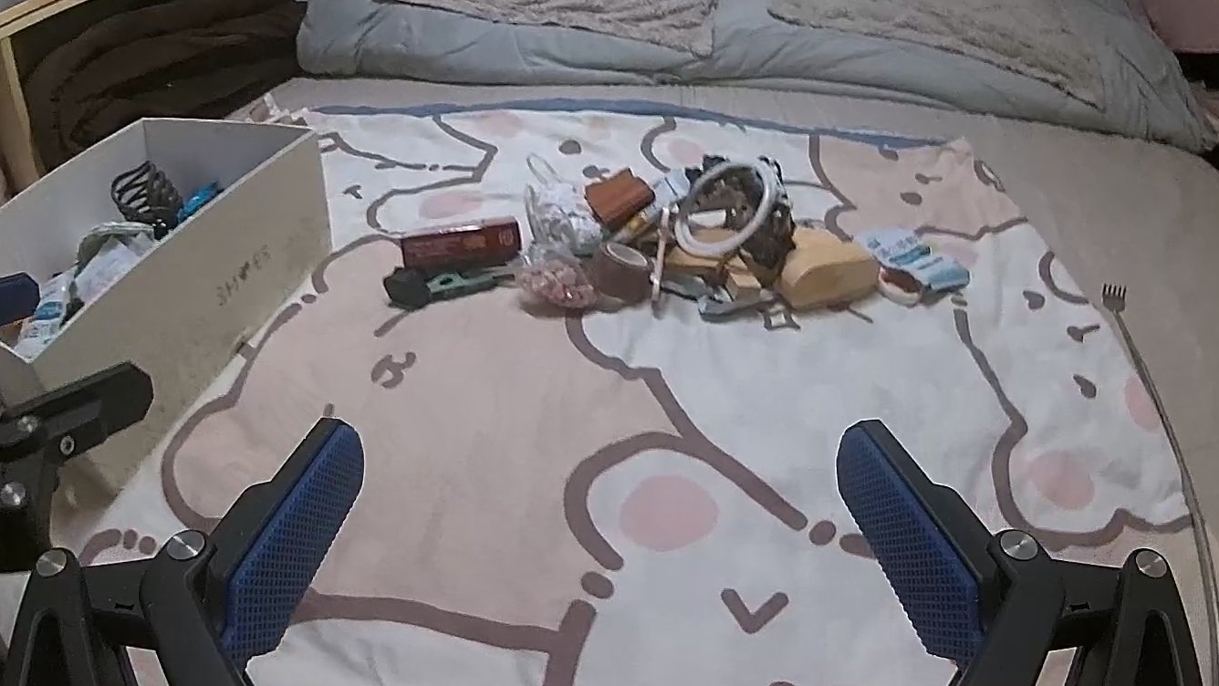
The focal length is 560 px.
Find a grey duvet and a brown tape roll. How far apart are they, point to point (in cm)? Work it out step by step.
Grey duvet: at (351, 32), depth ≈ 87.4 cm
Brown tape roll: at (620, 271), depth ≈ 37.2 cm
Offset across the image ≈ 62.0 cm
Depth offset = 87.4 − 37.2 = 50.2 cm
Total distance = √(offset across the image² + depth offset²) = √(62.0² + 50.2²) = 79.8 cm
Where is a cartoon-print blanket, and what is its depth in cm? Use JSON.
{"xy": [599, 587], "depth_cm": 21.3}
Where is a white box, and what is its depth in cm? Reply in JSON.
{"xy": [189, 304], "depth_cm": 29.0}
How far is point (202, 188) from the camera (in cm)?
46.4
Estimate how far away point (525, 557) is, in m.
0.226
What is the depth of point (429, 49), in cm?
87.8
